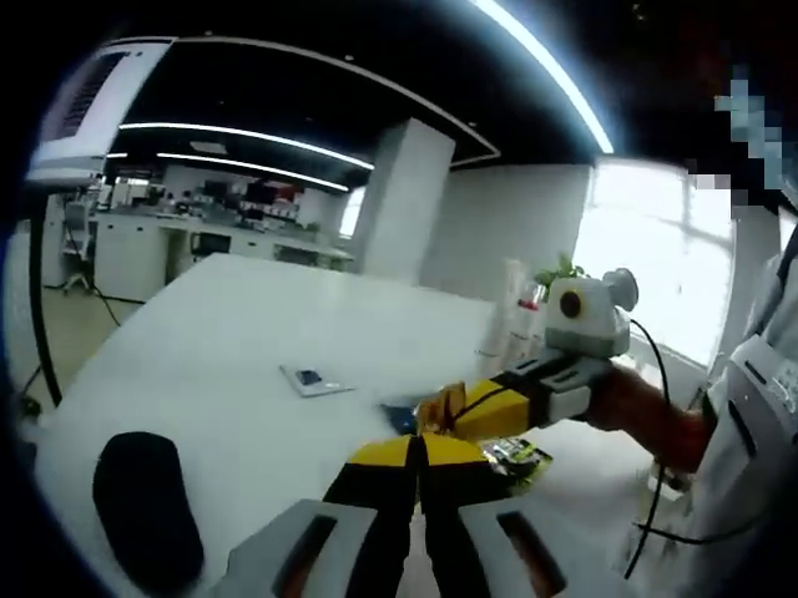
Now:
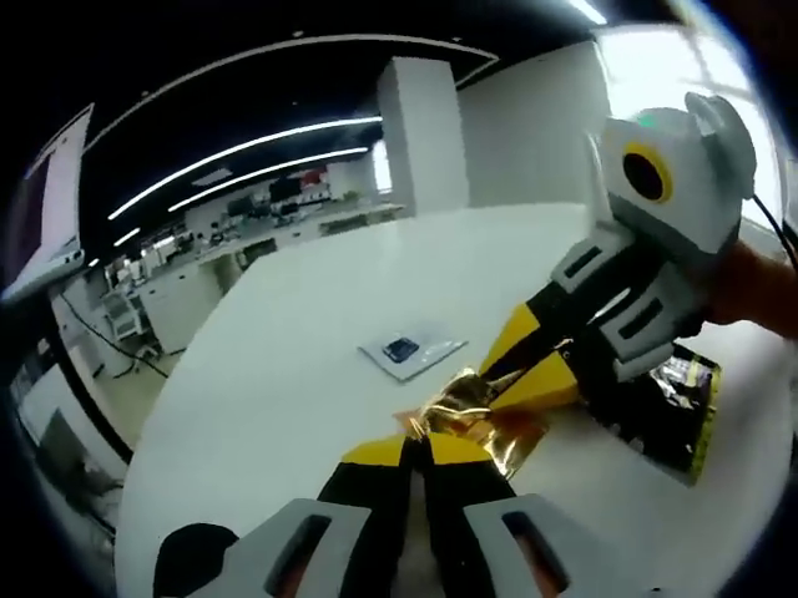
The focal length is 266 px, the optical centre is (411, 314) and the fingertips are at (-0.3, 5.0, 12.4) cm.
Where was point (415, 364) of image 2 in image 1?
[316, 389]
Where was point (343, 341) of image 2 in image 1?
[271, 357]
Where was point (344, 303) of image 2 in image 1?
[280, 329]
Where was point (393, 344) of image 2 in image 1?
[305, 372]
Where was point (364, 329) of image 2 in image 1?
[287, 353]
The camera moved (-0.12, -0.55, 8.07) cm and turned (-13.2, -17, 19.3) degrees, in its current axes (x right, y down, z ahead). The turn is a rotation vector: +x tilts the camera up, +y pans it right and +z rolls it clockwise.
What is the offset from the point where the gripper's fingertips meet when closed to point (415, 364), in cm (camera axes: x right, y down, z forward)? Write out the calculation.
In image 1: (316, 389)
Lens distortion: too large to triangulate
Depth ≈ 17.8 cm
Right of the camera = (x − centre x) × depth ÷ focal length = (415 − 411) × 17.8 ÷ 266 = 0.3 cm
Down from the camera = (y − centre y) × depth ÷ focal length = (364 − 314) × 17.8 ÷ 266 = 3.3 cm
From the fingertips = (right, down, depth) − fingertips = (0.3, 3.3, 17.8) − (-0.3, 5.0, 12.4) = (0.6, -1.7, 5.4) cm
Would the fingertips close on that exact spot? no
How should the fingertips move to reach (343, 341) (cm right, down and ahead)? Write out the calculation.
In image 1: (271, 357)
Lens distortion: too large to triangulate
Depth ≈ 22.0 cm
Right of the camera ≈ -5.8 cm
Down from the camera ≈ 2.3 cm
From the fingertips = (right, down, depth) − fingertips = (-5.8, 2.3, 22.0) − (-0.3, 5.0, 12.4) = (-5.5, -2.7, 9.6) cm
Would the fingertips close on that exact spot? no
